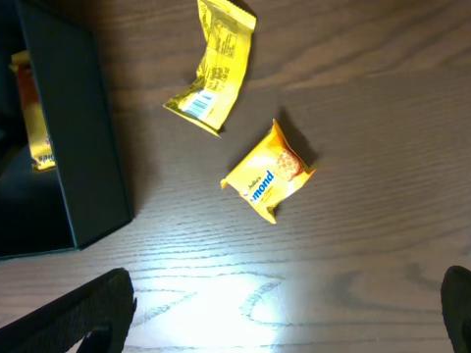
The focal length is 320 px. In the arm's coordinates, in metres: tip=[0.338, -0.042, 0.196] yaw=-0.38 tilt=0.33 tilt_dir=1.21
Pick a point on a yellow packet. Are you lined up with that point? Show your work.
Yellow packet: at (271, 173)
Where the gripper would land: (285, 194)
Gap right in the picture ≈ -0.012 m
Gap up in the picture ≈ 0.019 m
Picture right, in the arm's axes = (cos(yaw), sin(yaw)) = (cos(-0.38), sin(-0.38)) = (0.929, -0.371)
Picture up, in the arm's axes = (-sin(yaw), cos(yaw)) = (0.371, 0.929)
Move = gap right × picture right + gap up × picture up = -0.012 × (0.929, -0.371) + 0.019 × (0.371, 0.929) = (-0.004, 0.022) m
Target = tip + move = (0.338, -0.042) + (-0.004, 0.022) = (0.334, -0.020) m
Length of the move = √((-0.004)² + 0.022²) = 0.022 m
Lined up (within 0.02 m)? 0.022 ≥ 0.02, so no
